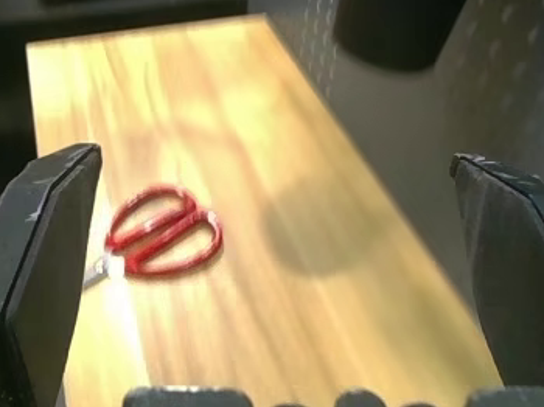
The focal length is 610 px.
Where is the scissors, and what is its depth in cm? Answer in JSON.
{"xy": [134, 246], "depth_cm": 48.7}
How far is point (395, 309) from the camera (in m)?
0.455
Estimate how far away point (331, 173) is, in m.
0.565
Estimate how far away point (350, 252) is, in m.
0.496
